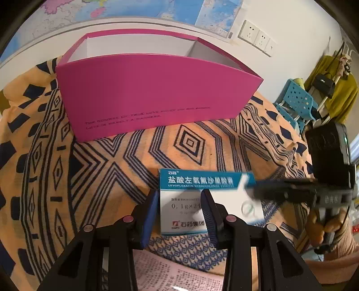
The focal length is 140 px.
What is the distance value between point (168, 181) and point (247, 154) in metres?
0.150

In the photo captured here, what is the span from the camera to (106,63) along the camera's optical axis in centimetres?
8.4

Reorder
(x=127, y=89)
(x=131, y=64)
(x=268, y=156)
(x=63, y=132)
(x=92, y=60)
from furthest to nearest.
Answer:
(x=268, y=156) > (x=63, y=132) > (x=127, y=89) > (x=131, y=64) > (x=92, y=60)

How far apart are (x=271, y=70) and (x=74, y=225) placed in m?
0.877

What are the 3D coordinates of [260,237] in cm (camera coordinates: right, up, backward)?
(4.8, -4.7, -6.1)

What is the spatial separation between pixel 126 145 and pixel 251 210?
166 mm

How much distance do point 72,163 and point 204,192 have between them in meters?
0.148

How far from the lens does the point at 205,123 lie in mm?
227

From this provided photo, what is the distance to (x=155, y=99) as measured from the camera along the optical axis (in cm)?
14.7

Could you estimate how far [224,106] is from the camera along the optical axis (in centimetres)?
21.7

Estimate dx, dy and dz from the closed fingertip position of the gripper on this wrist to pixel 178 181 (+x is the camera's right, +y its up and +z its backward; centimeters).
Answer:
(-0.1, 1.2, -0.1)

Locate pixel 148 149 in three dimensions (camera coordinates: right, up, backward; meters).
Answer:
(-0.038, 0.009, -0.166)

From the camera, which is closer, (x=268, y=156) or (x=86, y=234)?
(x=86, y=234)

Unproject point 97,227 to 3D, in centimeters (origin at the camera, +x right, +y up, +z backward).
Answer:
(-7.7, -6.5, -10.0)

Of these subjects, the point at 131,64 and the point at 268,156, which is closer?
the point at 131,64

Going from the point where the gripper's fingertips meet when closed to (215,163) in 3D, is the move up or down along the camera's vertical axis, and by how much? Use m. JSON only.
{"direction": "up", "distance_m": 0.026}

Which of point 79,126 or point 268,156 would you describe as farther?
point 268,156

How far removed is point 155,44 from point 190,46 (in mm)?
102

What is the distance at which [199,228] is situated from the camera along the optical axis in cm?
11.4

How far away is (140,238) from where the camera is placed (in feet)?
0.215

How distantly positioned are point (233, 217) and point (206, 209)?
0.026m

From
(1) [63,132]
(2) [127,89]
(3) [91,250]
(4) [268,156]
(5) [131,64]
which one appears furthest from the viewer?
(4) [268,156]

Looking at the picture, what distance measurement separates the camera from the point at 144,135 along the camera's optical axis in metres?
0.177

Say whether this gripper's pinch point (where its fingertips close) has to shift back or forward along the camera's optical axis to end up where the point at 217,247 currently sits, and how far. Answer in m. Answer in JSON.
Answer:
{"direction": "back", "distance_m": 0.066}

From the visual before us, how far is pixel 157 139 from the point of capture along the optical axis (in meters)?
0.179

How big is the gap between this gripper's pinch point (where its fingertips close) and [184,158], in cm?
5.5

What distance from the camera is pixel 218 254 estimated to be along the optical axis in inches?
4.46
